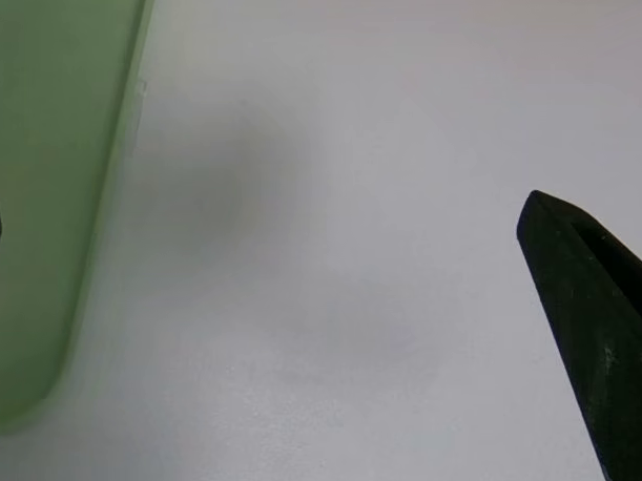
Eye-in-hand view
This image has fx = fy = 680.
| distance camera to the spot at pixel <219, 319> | 25.2 centimeters |
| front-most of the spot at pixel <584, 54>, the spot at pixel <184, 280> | the spot at pixel <184, 280> |
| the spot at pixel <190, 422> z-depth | 24.6 centimeters |
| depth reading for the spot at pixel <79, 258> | 24.1 centimeters |
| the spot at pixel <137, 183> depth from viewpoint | 25.0 centimeters |
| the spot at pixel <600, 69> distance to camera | 29.8 centimeters |
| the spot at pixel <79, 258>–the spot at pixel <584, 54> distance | 21.7 centimeters |
